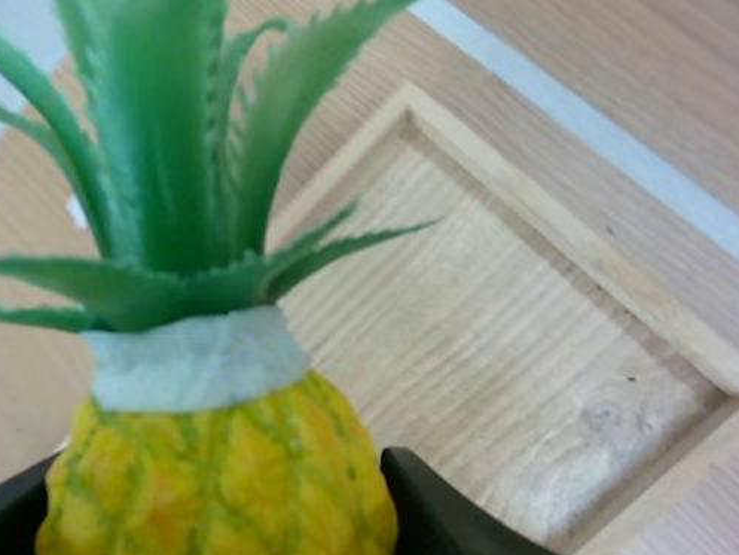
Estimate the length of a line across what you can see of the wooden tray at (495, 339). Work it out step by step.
Physical size: about 15.8 cm
Opposite edges: (311, 186), (676, 497)
Apparent size = sqrt((676 - 311)^2 + (497 - 186)^2) = 480 px
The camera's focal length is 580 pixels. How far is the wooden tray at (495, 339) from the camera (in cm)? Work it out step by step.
Depth = focal length * physical size / apparent size = 580 * 15.8 / 480 = 19.1 cm
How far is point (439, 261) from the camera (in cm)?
21.6
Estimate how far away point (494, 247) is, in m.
0.211
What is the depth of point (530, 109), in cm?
21.9
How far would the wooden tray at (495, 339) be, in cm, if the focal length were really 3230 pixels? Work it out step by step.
Depth = focal length * physical size / apparent size = 3230 * 15.8 / 480 = 106.3 cm
